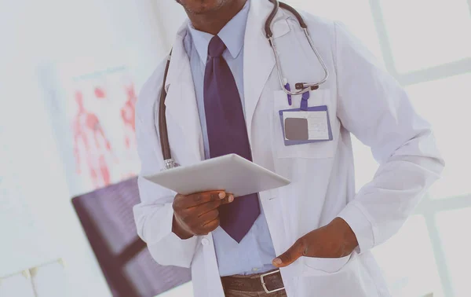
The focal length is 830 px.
Relative to the camera, the white tablet computer at (220, 177) sits at a depth of 4.9 feet.
The dark purple necktie at (228, 135) has a depth from the camera of 5.6 feet.
From the look of it, the id badge at (305, 125) is 5.5 feet from the camera.
Measured from the camera, the surface at (49, 72) is 8.2 feet away.
